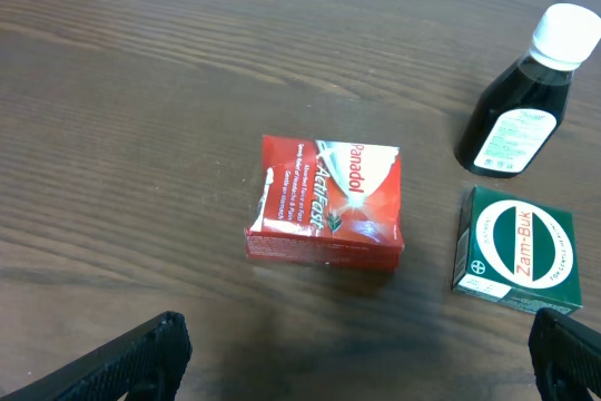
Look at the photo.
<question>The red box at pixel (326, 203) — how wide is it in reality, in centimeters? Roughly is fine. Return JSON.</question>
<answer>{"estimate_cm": 8}</answer>
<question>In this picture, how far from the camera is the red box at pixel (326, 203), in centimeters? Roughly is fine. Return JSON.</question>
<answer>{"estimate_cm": 20}</answer>
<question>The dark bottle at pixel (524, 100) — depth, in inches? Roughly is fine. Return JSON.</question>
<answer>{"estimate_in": 8}</answer>
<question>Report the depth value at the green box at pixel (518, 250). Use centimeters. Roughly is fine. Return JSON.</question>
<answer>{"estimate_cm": 20}</answer>
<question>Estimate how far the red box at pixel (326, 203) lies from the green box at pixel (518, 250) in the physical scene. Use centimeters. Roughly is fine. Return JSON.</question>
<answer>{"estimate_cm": 11}</answer>
